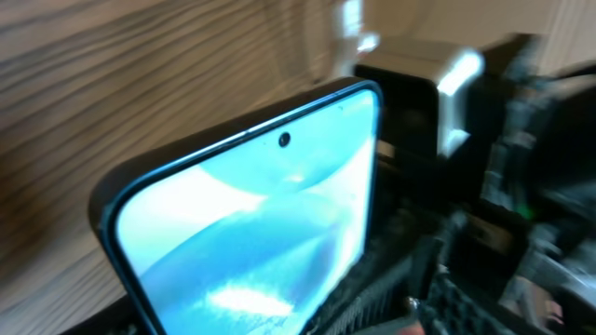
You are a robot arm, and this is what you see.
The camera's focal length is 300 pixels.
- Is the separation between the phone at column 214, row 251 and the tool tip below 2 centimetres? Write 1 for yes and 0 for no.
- 0
